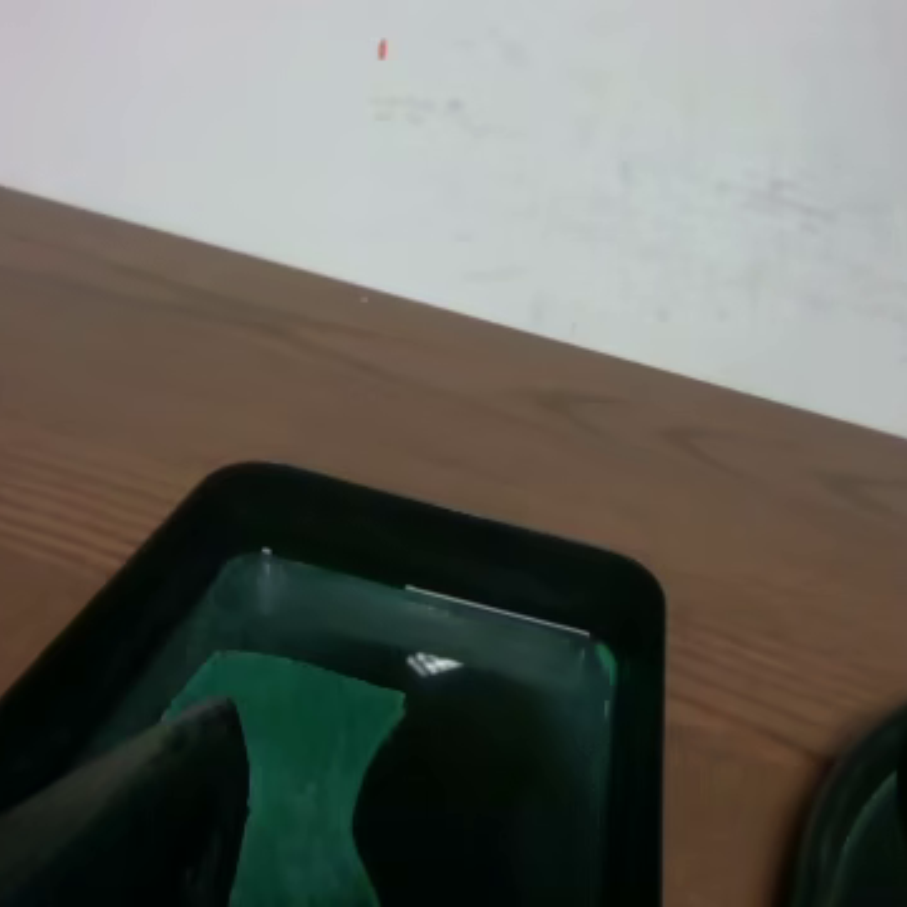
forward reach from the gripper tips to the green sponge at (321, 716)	13.7 centimeters
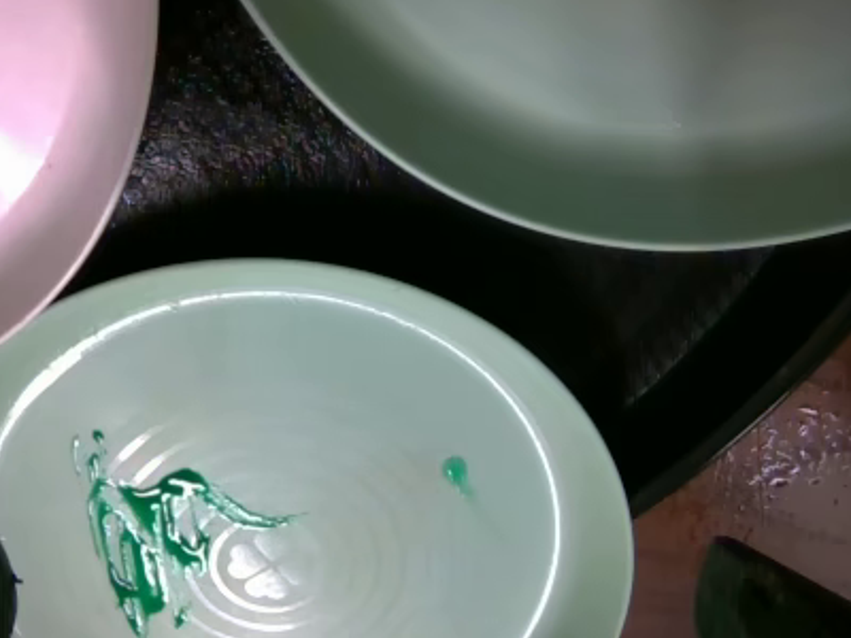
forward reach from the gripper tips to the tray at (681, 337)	9.6 centimeters
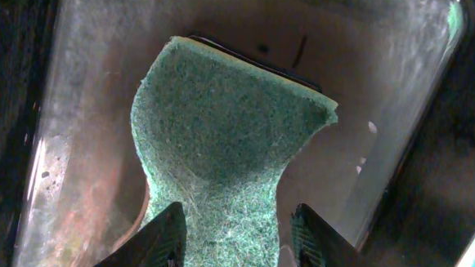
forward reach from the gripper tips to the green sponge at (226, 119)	2.1 centimeters
